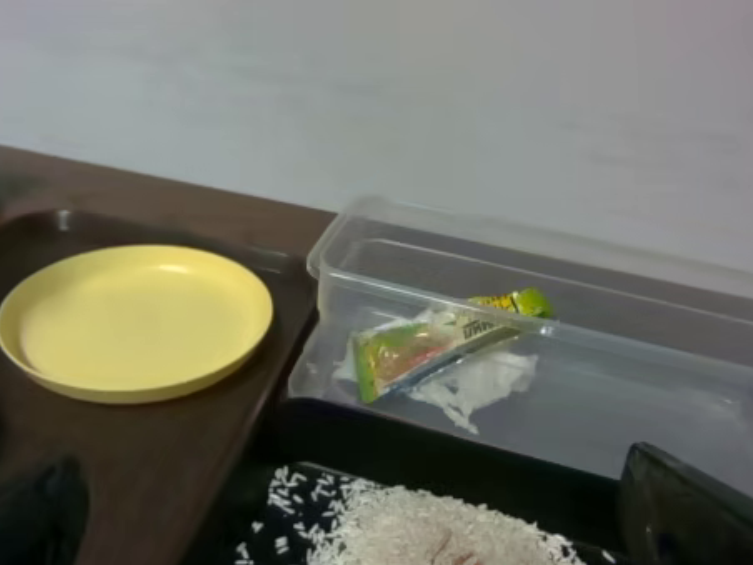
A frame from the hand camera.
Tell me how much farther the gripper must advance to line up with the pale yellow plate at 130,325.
Moving straight along its axis, the tool tip reaches the level of the pale yellow plate at 130,325 after 27.6 cm.
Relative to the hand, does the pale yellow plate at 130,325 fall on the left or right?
For alignment with the pale yellow plate at 130,325, the direction of travel is left.
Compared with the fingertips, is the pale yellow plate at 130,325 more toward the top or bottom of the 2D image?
The pale yellow plate at 130,325 is closer to the top edge than the fingertips.
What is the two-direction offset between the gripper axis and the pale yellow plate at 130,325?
The in-plane displacement from the gripper axis to the pale yellow plate at 130,325 amounts to 15.5 cm to the left and 11.0 cm down.
